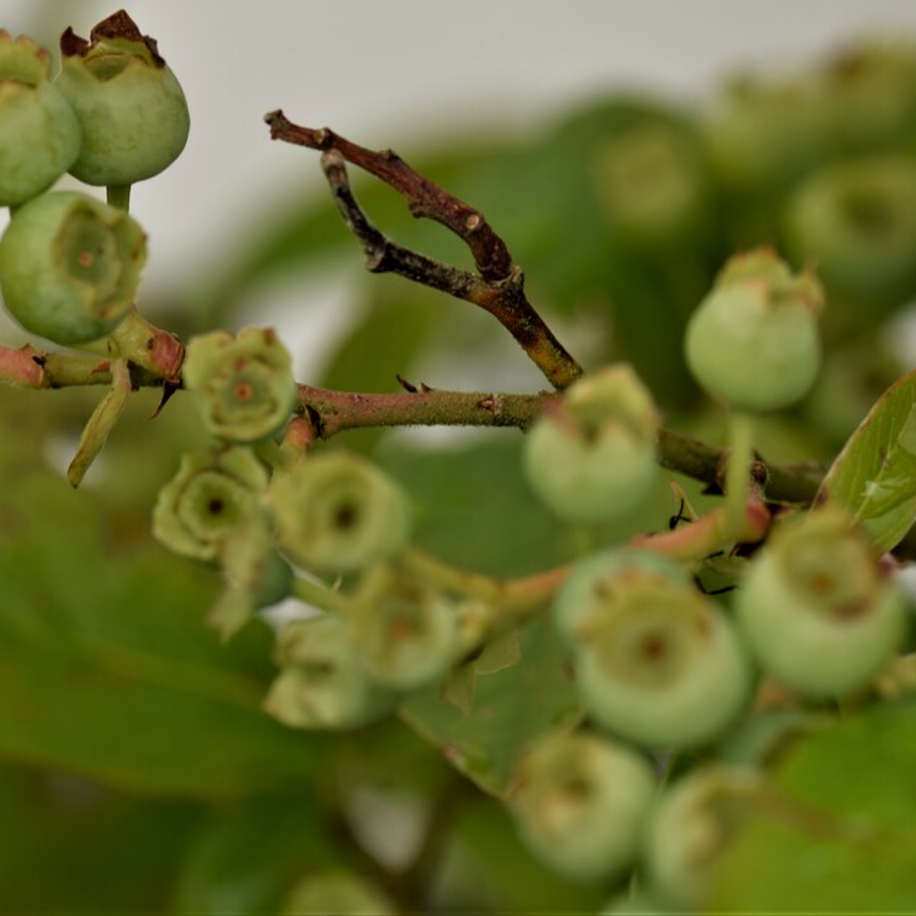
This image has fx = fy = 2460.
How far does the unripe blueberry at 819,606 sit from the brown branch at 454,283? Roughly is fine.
about 0.04 metres
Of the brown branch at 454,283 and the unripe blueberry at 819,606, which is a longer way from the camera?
the brown branch
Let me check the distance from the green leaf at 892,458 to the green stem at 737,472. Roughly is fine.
about 0.02 metres
